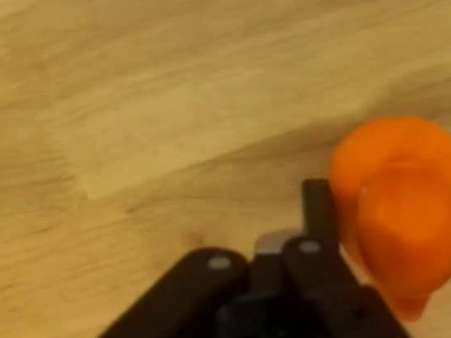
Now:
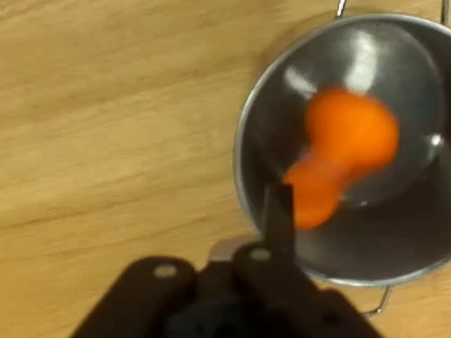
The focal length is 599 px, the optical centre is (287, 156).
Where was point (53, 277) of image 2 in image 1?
hidden
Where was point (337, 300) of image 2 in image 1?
on the gripper
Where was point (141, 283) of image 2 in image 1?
on the gripper
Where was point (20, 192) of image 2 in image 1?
[320, 103]
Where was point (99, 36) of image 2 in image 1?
out of view
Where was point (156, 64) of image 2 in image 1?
out of view
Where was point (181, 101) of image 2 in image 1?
out of view
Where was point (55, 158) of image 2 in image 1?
[370, 55]
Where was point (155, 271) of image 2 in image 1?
on the gripper
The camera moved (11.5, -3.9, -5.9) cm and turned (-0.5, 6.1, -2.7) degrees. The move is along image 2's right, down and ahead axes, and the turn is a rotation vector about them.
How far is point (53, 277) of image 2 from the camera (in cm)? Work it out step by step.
Same point in image 1: hidden, so can't triangulate
Depth ~ 30.0 cm
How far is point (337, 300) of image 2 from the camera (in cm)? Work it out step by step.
Same point in image 1: it moves with the camera, so can't triangulate
Depth ~ 10.0 cm
